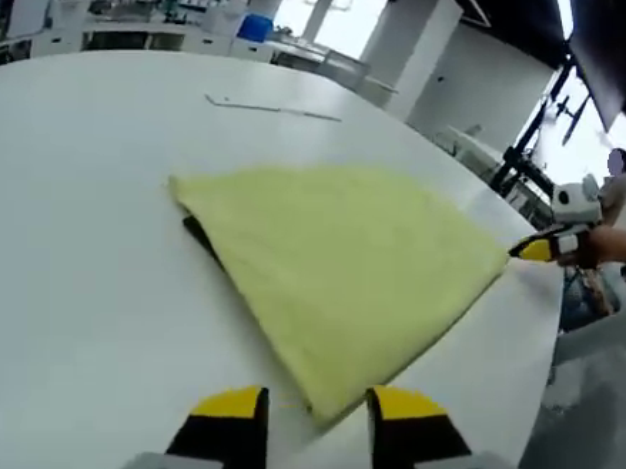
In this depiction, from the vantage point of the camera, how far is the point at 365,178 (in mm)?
393

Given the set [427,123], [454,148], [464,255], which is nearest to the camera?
[464,255]

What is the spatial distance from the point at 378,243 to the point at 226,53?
245.0cm

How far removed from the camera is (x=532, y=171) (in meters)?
0.787

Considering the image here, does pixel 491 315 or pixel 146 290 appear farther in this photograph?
pixel 491 315

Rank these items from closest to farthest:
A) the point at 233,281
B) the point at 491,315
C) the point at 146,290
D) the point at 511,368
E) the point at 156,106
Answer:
the point at 146,290, the point at 233,281, the point at 511,368, the point at 491,315, the point at 156,106

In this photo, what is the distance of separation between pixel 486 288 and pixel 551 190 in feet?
2.474

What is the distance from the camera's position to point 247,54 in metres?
2.185

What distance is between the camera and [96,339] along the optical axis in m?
0.120

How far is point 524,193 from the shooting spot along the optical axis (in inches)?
67.29

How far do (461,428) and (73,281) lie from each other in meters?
0.267

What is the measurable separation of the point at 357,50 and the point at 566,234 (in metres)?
5.963

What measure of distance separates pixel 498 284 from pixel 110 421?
1.331 ft

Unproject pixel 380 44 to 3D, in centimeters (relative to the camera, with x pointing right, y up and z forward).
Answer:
(106.6, 311.2, 411.7)

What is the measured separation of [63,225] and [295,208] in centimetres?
19.9

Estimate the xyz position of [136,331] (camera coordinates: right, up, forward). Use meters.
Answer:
(-0.095, -0.050, 0.135)

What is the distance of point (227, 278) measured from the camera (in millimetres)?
187

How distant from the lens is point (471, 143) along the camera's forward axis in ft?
6.926

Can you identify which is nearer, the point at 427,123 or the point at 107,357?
the point at 107,357

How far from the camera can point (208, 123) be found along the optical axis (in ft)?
1.229

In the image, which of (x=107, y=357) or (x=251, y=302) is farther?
(x=251, y=302)

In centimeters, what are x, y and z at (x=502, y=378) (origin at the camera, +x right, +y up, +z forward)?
(16.6, -12.1, 20.2)

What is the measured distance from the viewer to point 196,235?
20.6 centimetres
